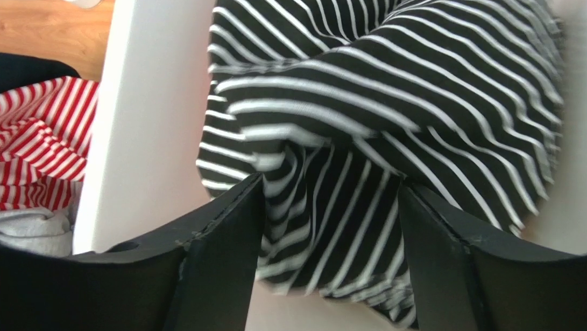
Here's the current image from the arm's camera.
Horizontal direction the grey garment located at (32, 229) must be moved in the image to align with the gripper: right.
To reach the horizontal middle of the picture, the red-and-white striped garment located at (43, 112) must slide right.
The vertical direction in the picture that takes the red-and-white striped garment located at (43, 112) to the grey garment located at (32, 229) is down.
